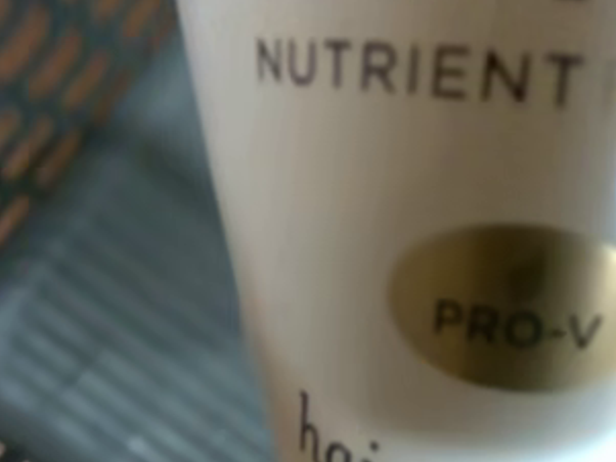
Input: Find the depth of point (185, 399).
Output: Approximately 13.5 inches.
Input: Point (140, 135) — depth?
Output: Approximately 13.0 inches.
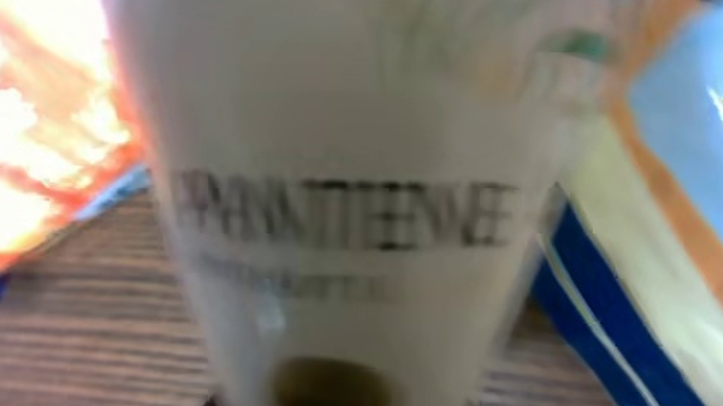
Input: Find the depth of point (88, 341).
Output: Approximately 4.3 inches.
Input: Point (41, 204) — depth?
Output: Approximately 2.9 inches.
